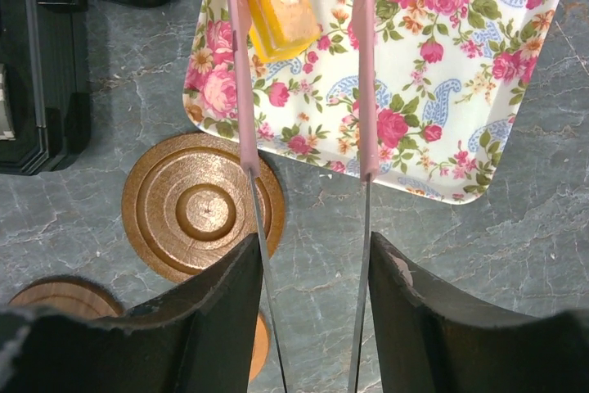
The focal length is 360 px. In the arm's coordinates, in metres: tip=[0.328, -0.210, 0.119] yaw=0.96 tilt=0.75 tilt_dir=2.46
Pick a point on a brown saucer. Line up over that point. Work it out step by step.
Brown saucer: pixel (202, 209)
Going straight down, the gripper lands at: (306, 203)
Offset right in the picture ≈ -0.072 m
Offset up in the picture ≈ -0.002 m
Picture right, in the arm's axes = (cos(yaw), sin(yaw)) = (cos(0.96), sin(0.96)) = (0.574, 0.819)
Picture up, in the arm's axes = (-sin(yaw), cos(yaw)) = (-0.819, 0.574)
Move = offset right × picture right + offset up × picture up = -0.072 × (0.574, 0.819) + (-0.002) × (-0.819, 0.574) = (-0.040, -0.060) m
New position = tip + move = (0.328, -0.210) + (-0.040, -0.060) = (0.288, -0.270) m
Distance to move = √((-0.040)² + (-0.060)²) = 0.072 m
Lined up before the move (within 0.02 m)? 0.072 ≥ 0.02, so no
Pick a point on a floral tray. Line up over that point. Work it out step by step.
Floral tray: pixel (457, 98)
Going straight down, the gripper lands at: (306, 203)
Offset right in the picture ≈ 0.104 m
Offset up in the picture ≈ 0.073 m
Picture right, in the arm's axes = (cos(yaw), sin(yaw)) = (cos(0.96), sin(0.96)) = (0.574, 0.819)
Picture up, in the arm's axes = (-sin(yaw), cos(yaw)) = (-0.819, 0.574)
Move = offset right × picture right + offset up × picture up = 0.104 × (0.574, 0.819) + 0.073 × (-0.819, 0.574) = (0.000, 0.127) m
New position = tip + move = (0.328, -0.210) + (0.000, 0.127) = (0.328, -0.083) m
Distance to move = √(0.000² + 0.127²) = 0.127 m
Lined up before the move (within 0.02 m)? 0.127 ≥ 0.02, so no
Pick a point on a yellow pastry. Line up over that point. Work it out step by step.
Yellow pastry: pixel (294, 24)
Going straight down, the gripper lands at: (306, 203)
Offset right in the picture ≈ -0.007 m
Offset up in the picture ≈ 0.108 m
Picture right, in the arm's axes = (cos(yaw), sin(yaw)) = (cos(0.96), sin(0.96)) = (0.574, 0.819)
Picture up, in the arm's axes = (-sin(yaw), cos(yaw)) = (-0.819, 0.574)
Move = offset right × picture right + offset up × picture up = -0.007 × (0.574, 0.819) + 0.108 × (-0.819, 0.574) = (-0.092, 0.056) m
New position = tip + move = (0.328, -0.210) + (-0.092, 0.056) = (0.236, -0.154) m
Distance to move = √((-0.092)² + 0.056²) = 0.108 m
Lined up before the move (within 0.02 m)? 0.108 ≥ 0.02, so no
